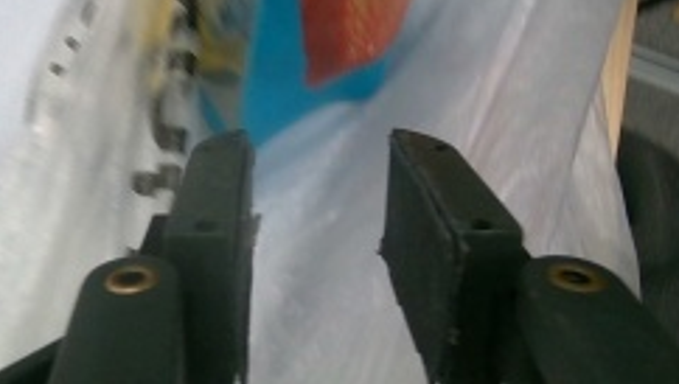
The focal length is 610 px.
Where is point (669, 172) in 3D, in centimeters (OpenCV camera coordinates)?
(16.6, -1.1, 33.3)

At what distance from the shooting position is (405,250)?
0.096 meters

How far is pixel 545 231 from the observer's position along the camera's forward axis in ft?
0.672

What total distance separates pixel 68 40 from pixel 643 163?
28.2 cm

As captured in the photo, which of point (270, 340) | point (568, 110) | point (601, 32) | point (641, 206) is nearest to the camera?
point (270, 340)

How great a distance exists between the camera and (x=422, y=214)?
3.50 inches

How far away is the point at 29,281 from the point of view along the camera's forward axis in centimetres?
15.6

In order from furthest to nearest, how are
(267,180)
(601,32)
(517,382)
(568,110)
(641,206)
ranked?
(641,206), (601,32), (568,110), (267,180), (517,382)

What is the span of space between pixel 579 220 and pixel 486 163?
37 millimetres

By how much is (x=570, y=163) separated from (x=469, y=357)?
15.6 cm

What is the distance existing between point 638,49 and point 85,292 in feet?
4.668

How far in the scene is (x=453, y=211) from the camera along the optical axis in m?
0.082

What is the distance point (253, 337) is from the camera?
0.165 m

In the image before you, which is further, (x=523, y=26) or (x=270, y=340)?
(x=523, y=26)

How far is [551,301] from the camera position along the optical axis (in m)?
0.071

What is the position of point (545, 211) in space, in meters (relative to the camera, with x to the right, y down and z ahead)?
(0.065, 0.006, 0.207)

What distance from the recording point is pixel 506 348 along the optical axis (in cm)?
7.9

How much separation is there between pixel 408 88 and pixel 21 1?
0.463ft

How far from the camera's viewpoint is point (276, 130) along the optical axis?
0.189m

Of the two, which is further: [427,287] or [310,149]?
[310,149]

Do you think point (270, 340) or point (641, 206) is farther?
point (641, 206)

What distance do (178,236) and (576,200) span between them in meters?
0.177

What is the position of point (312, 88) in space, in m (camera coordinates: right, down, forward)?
(-0.009, -0.032, 0.184)
